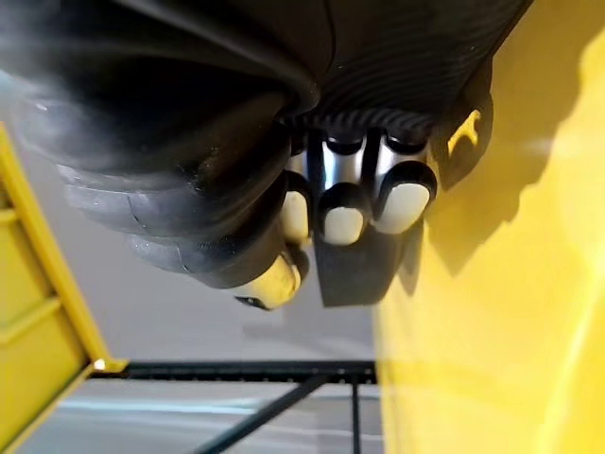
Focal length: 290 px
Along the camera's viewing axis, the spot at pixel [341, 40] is six centimetres out.
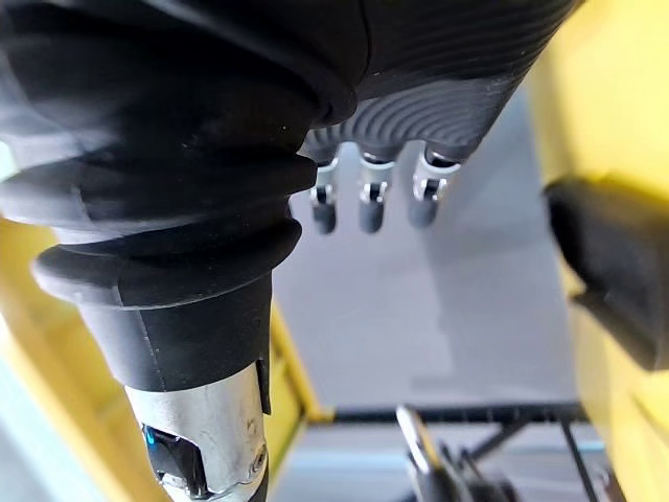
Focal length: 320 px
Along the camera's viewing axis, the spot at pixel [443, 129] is ten centimetres out.
